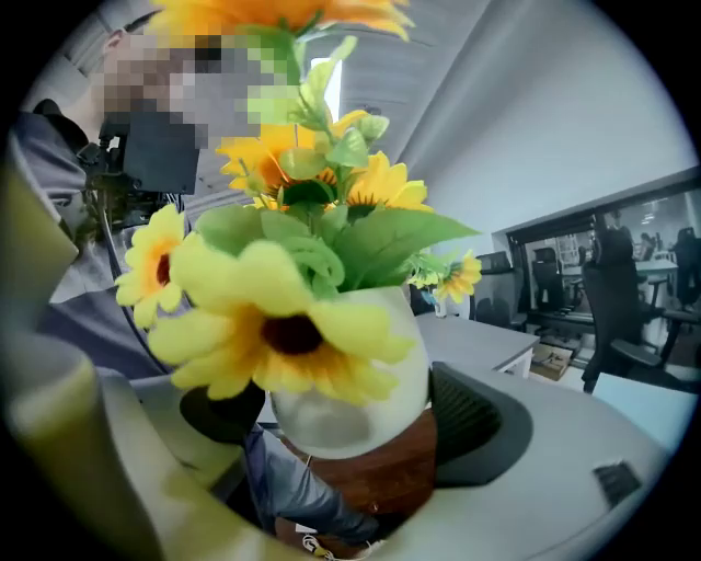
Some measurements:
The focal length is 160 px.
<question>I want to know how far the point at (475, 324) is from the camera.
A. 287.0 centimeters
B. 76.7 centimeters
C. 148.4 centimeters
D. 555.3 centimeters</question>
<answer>B. 76.7 centimeters</answer>
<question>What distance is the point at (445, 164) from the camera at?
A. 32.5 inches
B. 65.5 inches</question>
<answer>B. 65.5 inches</answer>
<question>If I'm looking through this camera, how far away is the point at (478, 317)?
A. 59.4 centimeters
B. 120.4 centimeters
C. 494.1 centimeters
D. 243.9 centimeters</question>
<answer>B. 120.4 centimeters</answer>
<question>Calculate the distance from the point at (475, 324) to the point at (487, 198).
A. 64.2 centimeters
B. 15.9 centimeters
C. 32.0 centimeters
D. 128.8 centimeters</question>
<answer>D. 128.8 centimeters</answer>
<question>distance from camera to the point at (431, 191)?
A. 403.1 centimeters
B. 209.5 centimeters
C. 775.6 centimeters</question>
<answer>B. 209.5 centimeters</answer>
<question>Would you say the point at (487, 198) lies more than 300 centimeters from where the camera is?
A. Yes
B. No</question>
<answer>B. No</answer>
